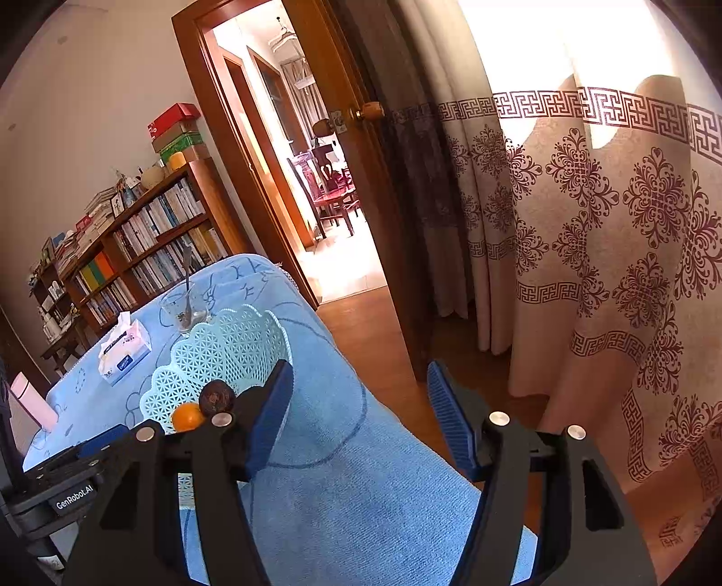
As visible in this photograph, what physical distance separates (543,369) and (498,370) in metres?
0.260

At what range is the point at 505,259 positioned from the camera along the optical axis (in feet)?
2.350

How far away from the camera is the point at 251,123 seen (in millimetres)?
1946

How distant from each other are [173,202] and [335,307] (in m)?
1.121

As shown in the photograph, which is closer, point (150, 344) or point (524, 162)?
point (524, 162)

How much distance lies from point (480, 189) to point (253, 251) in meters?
1.175

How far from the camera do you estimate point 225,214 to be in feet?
3.942

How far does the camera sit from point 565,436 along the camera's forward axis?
6.0cm

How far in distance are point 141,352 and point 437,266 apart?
996mm

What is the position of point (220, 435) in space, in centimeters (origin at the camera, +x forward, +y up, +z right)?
(6.7, -4.1, -4.0)

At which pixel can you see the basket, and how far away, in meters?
(217, 356), 0.287 meters

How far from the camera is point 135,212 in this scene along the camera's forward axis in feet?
3.625

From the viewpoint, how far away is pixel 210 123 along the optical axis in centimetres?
106.7

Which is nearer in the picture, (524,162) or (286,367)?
(286,367)

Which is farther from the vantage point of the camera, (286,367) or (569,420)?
(569,420)

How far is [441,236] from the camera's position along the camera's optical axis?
3.203ft

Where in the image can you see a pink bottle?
(34, 401)

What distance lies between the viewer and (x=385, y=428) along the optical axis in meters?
0.176

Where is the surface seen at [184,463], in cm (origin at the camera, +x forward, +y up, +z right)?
(6.0, -5.0, -5.2)
